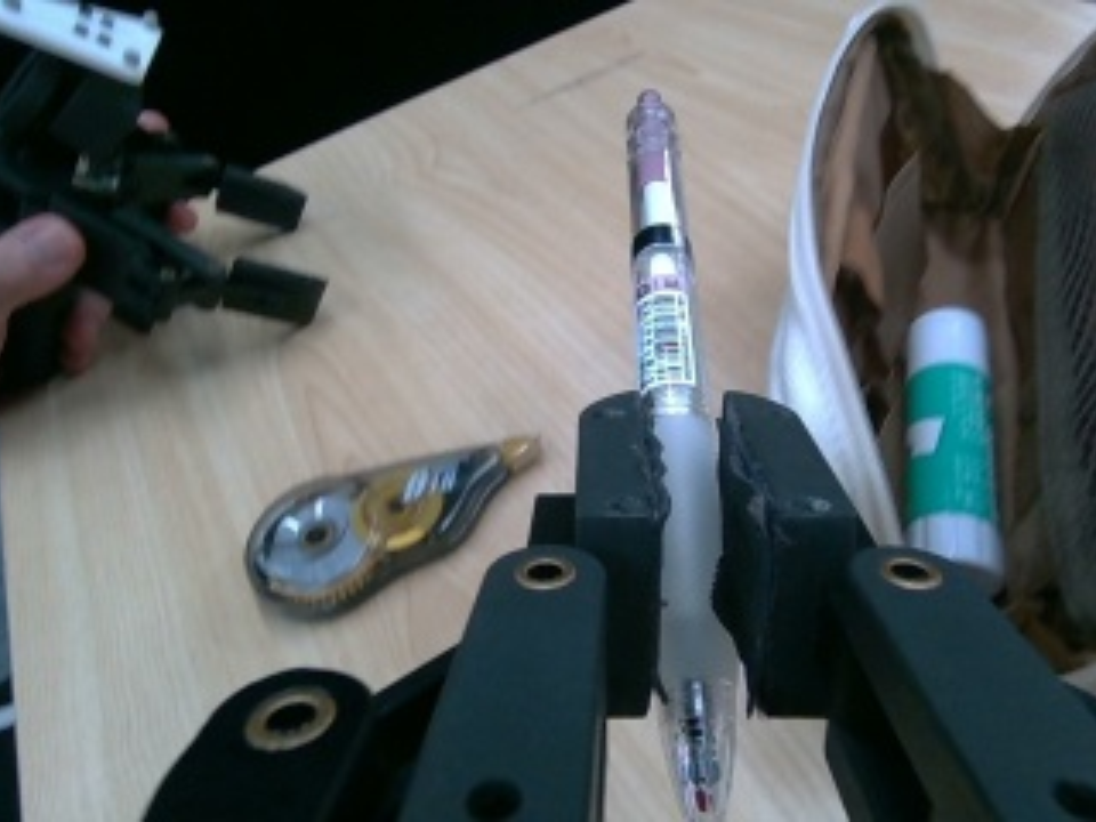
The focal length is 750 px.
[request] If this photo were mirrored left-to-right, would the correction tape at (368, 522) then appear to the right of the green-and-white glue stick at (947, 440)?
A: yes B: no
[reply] A
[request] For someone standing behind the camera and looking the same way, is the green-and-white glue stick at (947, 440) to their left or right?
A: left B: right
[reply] B
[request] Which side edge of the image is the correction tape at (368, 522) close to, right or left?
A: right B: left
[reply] B
